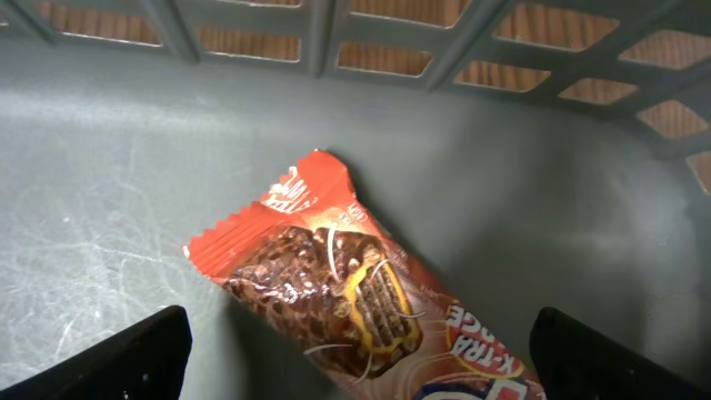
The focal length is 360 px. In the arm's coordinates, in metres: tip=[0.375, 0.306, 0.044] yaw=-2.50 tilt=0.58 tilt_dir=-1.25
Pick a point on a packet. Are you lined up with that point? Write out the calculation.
Packet: at (300, 255)
Where the gripper would land: (352, 324)
Error right in the image ≈ -0.014 m
Error up in the image ≈ 0.019 m
Image right, in the arm's axes = (cos(yaw), sin(yaw)) = (cos(-2.50), sin(-2.50)) = (-0.801, -0.598)
Image up, in the arm's axes = (-sin(yaw), cos(yaw)) = (0.598, -0.801)
Move = error right · image right + error up · image up = -0.014 · (-0.801, -0.598) + 0.019 · (0.598, -0.801) = (0.023, -0.007) m
New position = tip + move = (0.375, 0.306) + (0.023, -0.007) = (0.398, 0.299) m
Distance to move = √(0.023² + (-0.007)²) = 0.024 m
Lined up (within 0.02 m)? 0.024 ≥ 0.02, so no
